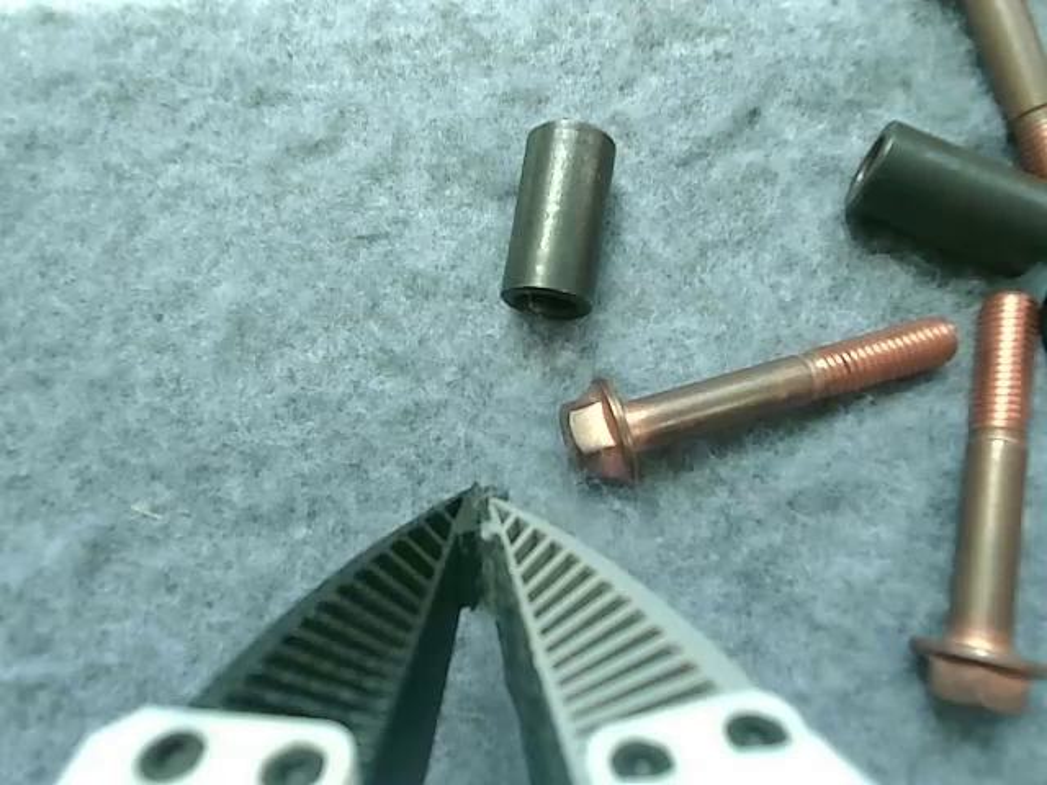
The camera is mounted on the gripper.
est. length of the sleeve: 3.7 cm
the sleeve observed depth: 13.6 cm
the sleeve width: 1.7 cm
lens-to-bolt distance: 13.3 cm
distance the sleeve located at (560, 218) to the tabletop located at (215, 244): 7.3 cm
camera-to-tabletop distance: 15.4 cm
